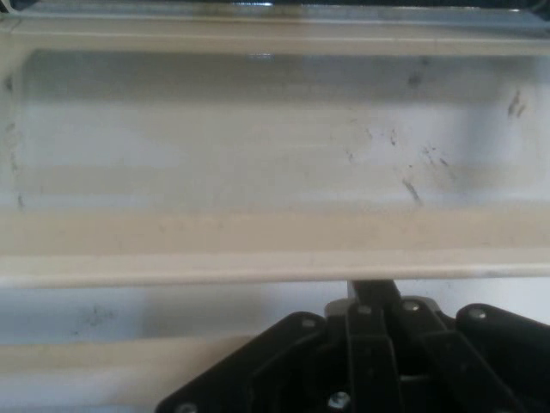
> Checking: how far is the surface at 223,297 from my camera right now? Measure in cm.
About 34.2 centimeters.
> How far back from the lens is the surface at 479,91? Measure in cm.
The surface at 479,91 sits about 40.1 centimeters away.
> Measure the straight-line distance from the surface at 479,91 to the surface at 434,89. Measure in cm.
The distance is about 3.5 centimeters.
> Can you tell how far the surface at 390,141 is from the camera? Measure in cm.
Looks like 38.4 centimeters.
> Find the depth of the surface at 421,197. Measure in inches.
Its depth is about 14.7 inches.
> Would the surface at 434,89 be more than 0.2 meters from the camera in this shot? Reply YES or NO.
YES
